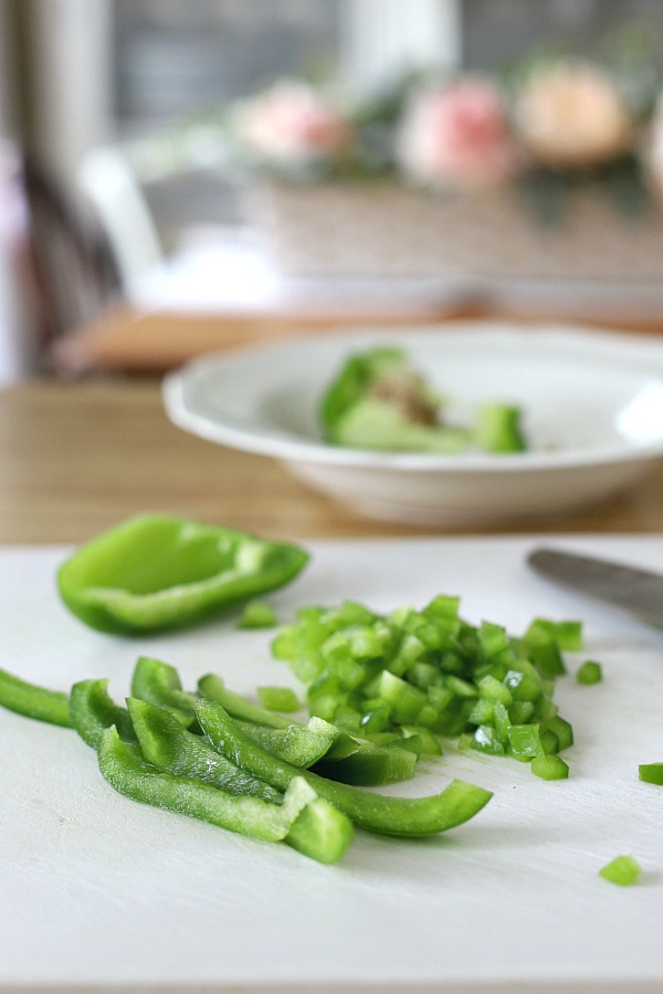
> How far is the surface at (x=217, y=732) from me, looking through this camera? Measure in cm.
56.0cm
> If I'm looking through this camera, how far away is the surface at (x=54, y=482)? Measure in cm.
74.4cm
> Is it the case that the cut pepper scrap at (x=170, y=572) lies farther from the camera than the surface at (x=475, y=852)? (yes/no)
Yes
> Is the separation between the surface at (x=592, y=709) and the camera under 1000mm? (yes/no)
Yes
